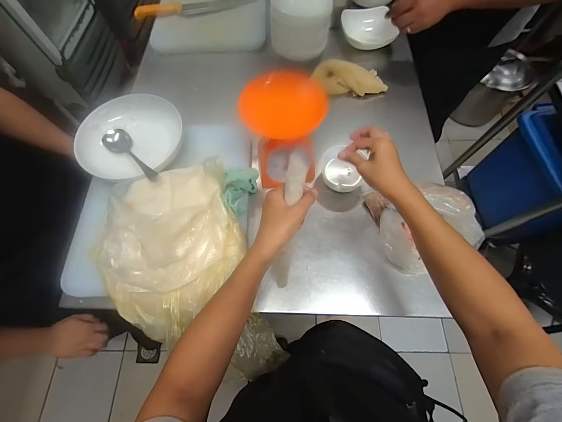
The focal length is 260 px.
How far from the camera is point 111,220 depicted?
455 millimetres

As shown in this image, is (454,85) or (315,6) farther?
(454,85)

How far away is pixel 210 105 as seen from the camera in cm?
71.7

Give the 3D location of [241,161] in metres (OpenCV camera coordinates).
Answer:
(-0.090, -0.114, 0.592)

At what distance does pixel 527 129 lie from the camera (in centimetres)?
95.8

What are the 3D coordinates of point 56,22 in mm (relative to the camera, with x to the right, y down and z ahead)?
(-1135, -951, 1310)

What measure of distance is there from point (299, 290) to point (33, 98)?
155.4 cm

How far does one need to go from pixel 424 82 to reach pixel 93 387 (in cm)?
185.2

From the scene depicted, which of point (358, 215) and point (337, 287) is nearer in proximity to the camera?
point (337, 287)

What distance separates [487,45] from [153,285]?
104.9 centimetres

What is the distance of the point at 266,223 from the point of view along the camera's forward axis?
348 mm

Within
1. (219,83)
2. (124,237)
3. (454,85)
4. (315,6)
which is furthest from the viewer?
(454,85)

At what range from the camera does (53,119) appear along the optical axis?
1.329m

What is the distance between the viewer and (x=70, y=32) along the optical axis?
4.273ft

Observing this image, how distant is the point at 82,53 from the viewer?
4.512 ft

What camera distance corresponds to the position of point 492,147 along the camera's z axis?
3.727 ft

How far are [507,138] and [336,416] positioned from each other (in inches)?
50.29

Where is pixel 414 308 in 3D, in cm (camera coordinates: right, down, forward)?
(24.7, 18.1, 48.2)

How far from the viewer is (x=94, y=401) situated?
1.136 m

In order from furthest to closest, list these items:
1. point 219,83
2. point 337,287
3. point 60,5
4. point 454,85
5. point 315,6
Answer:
point 60,5
point 454,85
point 219,83
point 315,6
point 337,287

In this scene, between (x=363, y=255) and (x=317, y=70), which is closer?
(x=363, y=255)

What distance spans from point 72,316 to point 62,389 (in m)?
0.748

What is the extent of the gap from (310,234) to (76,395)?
1.355m
